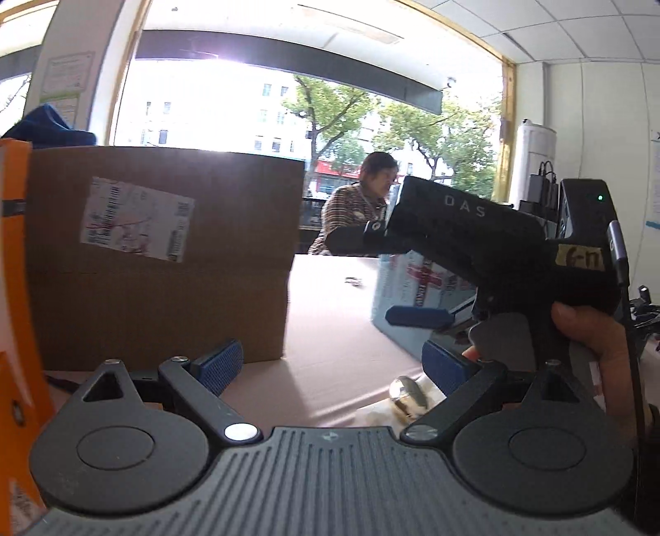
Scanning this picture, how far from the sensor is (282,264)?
0.378 meters

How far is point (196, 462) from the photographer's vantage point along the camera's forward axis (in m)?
0.047

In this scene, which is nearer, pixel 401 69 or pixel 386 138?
pixel 401 69

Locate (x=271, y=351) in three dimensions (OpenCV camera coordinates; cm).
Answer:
(-8.3, 11.3, 41.4)

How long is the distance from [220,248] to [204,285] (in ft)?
0.154

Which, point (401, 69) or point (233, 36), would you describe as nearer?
point (233, 36)

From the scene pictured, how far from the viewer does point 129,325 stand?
0.997 ft

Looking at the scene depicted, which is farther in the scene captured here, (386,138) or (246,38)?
(386,138)

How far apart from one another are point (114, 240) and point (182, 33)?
3750mm

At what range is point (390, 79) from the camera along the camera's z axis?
3.369 metres

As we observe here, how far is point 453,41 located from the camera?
231.6 centimetres

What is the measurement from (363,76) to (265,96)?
1.238 metres

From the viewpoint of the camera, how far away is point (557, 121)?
76.89 inches

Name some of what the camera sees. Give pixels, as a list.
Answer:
- shiny metal egg (406,394)

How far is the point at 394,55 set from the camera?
9.498ft

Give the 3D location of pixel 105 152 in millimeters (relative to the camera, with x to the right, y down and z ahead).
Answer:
(-232, -121, 238)

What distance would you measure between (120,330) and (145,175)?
0.182m

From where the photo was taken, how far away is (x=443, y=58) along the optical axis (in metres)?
2.717
